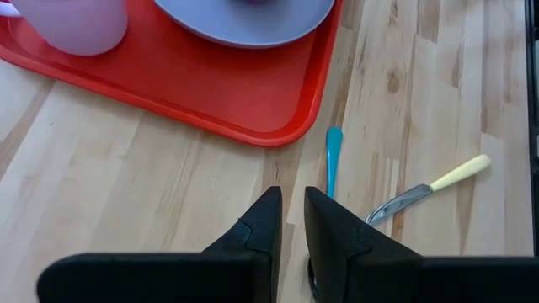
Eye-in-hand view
With depth measured from the camera, does `depth(the cup @ x=81, y=25) > depth(the knife @ x=480, y=162)` hold?
No.

An arrow in the image starts at the cup @ x=81, y=25 and ends at the knife @ x=480, y=162. Ignoring vertical movement, which way does it point, left or right?
Right.

Which statement about distance from the camera is false: the cup @ x=81, y=25 is nearer or the knife @ x=480, y=162 is nearer?
The knife is nearer.

If this photo were cut into a left photo and a right photo, which one, right or left, would the cup @ x=81, y=25 mostly fit into?
Left.

